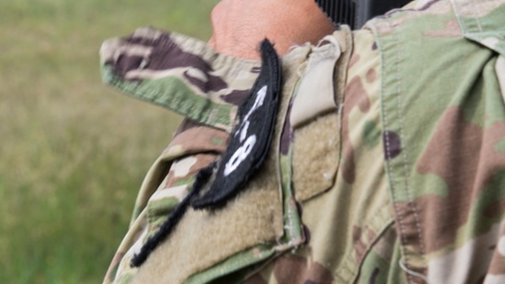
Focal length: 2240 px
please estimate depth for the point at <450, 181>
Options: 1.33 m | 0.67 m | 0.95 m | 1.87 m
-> 1.33 m
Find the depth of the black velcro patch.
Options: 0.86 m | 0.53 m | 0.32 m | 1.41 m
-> 1.41 m
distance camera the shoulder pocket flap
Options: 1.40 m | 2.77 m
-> 1.40 m
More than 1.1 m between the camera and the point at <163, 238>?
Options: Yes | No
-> Yes
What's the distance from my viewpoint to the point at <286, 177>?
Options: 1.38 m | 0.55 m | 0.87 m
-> 1.38 m
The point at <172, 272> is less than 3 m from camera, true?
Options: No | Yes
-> Yes
